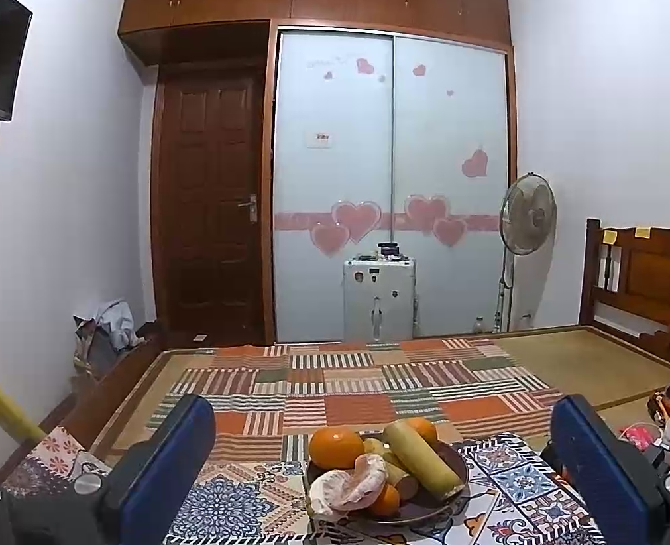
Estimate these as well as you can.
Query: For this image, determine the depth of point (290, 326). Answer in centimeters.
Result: 239.5
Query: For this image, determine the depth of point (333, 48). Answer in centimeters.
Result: 219.9
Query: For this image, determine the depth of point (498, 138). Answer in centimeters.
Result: 234.6
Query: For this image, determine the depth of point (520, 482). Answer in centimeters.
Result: 42.1
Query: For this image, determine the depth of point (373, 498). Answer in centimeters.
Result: 35.9
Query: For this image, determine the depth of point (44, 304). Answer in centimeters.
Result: 148.8
